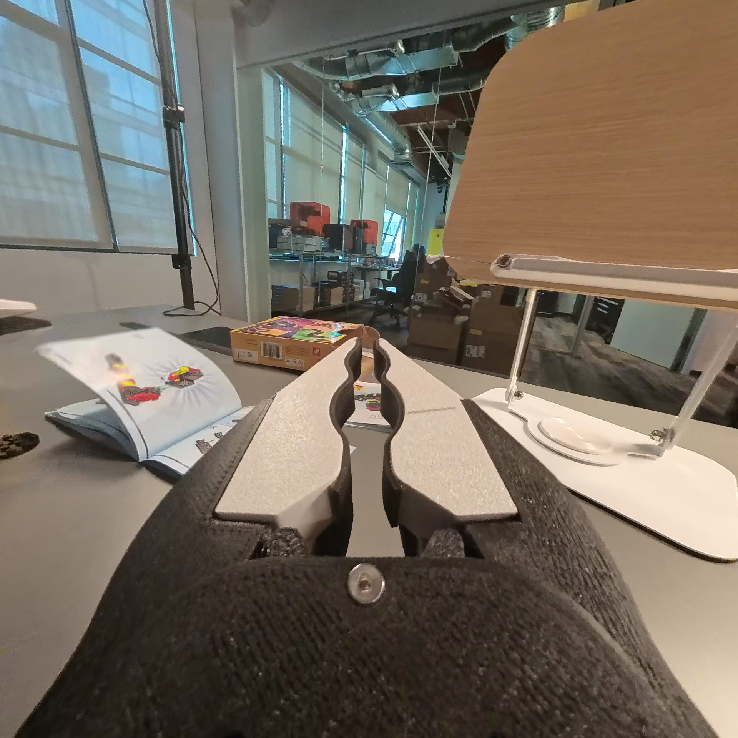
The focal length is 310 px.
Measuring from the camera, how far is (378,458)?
0.26 metres

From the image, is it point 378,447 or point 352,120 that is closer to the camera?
point 378,447

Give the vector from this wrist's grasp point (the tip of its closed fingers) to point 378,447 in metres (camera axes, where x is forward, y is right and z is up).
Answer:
(0.128, 0.009, -0.085)

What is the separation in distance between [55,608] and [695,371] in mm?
4461

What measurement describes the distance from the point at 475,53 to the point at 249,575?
464.4cm

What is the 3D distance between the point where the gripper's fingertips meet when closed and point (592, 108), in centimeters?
30.5

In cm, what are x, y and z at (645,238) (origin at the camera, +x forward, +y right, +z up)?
(24.2, 21.6, 10.2)

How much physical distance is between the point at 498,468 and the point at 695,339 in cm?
426.7

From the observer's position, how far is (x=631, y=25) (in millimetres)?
252

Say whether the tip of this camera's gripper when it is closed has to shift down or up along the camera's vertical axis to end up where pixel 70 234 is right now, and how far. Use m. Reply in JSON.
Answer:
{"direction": "up", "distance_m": 0.990}

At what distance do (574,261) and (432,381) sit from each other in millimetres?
224

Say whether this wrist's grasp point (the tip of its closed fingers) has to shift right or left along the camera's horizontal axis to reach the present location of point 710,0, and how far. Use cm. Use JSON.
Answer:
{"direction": "right", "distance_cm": 25.2}

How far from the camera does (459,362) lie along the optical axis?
9.384 ft

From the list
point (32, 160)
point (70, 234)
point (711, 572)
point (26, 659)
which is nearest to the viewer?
point (26, 659)

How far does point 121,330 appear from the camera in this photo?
0.55m

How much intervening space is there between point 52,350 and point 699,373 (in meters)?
4.55

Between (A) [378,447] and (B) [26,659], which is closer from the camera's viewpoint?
(B) [26,659]

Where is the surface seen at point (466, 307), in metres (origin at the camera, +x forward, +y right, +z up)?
(2.677, 0.846, 0.530)

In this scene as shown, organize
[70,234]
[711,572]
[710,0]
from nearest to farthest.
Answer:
[711,572] < [710,0] < [70,234]

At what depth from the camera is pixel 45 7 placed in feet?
6.48

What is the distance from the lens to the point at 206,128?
294.6 cm

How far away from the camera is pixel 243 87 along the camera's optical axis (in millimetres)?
2907

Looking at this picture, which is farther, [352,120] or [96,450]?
[352,120]

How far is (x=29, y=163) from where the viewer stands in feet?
6.73

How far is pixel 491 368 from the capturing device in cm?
268.2

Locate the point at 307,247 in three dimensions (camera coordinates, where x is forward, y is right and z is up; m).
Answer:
(3.544, -0.706, 1.388)

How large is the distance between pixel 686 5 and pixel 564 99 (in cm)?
8.6
